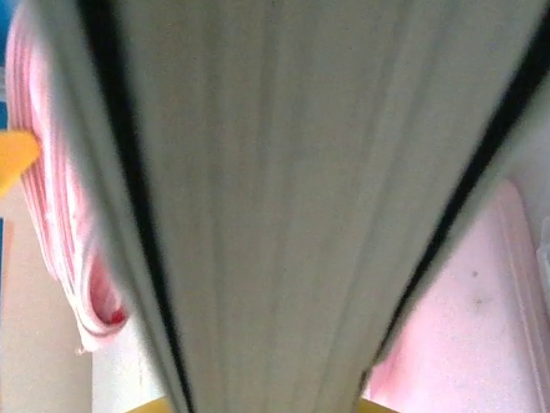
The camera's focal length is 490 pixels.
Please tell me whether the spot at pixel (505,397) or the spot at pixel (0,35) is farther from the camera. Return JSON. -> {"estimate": "spot at pixel (0,35)"}
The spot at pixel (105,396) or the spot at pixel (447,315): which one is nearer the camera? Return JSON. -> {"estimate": "spot at pixel (447,315)"}
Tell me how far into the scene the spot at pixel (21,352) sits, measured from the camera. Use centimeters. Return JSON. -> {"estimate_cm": 75.6}
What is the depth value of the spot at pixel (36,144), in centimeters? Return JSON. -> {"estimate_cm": 28.0}
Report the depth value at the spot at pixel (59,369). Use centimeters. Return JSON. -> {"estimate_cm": 78.2}
